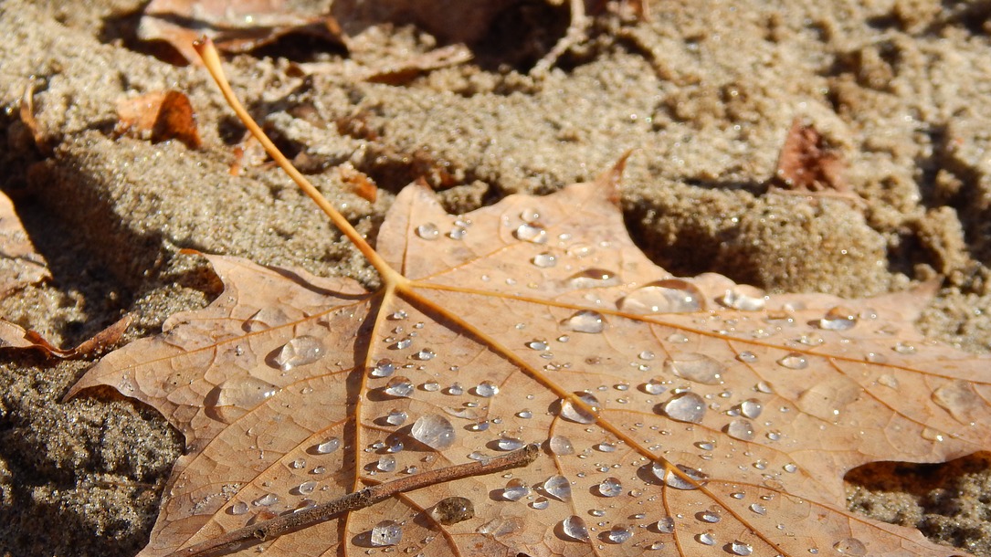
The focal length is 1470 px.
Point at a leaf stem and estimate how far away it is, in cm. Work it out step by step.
Position in the image: (290, 168)
Endpoints: (195, 45), (397, 288)
Size in the image = √((397 − 195)² + (288 − 45)²) = 316 px
Physical size ≈ 3.5 cm
Depth = focal length × physical size ÷ size in the image = 1470 × 3.5 ÷ 316 = 16.3 cm
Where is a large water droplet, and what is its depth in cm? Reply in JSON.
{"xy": [664, 299], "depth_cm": 15.2}
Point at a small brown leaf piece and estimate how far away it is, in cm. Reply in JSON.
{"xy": [159, 117], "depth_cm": 17.3}
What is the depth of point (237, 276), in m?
0.150
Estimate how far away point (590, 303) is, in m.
0.150
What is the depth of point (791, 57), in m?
0.196
